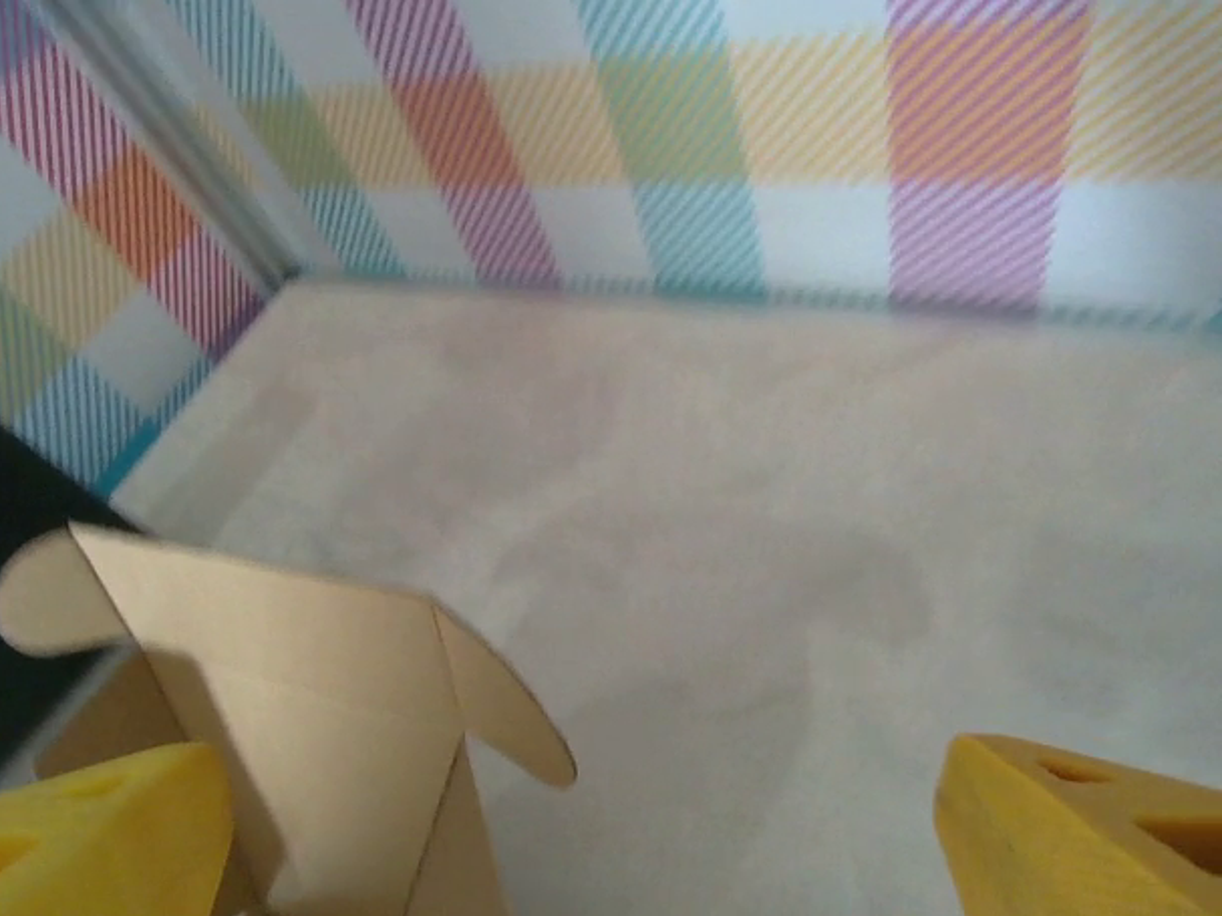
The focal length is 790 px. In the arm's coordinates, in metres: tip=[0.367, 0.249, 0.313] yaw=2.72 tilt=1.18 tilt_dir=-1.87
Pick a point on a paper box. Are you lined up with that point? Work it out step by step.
Paper box: at (339, 693)
Where the gripper would land if lowered vertically: below the image
Gap right in the image ≈ -0.108 m
Gap up in the image ≈ 0.075 m
Image right, in the arm's axes = (cos(yaw), sin(yaw)) = (cos(2.72), sin(2.72)) = (-0.912, 0.409)
Image up, in the arm's axes = (-sin(yaw), cos(yaw)) = (-0.409, -0.912)
Move = gap right × image right + gap up × image up = -0.108 × (-0.912, 0.409) + 0.075 × (-0.409, -0.912) = (0.068, -0.113) m
Target = tip + move = (0.367, 0.249) + (0.068, -0.113) = (0.435, 0.136) m
Distance to move = √(0.068² + (-0.113)²) = 0.132 m
Lined up (within 0.02 m)? 0.132 ≥ 0.02, so no
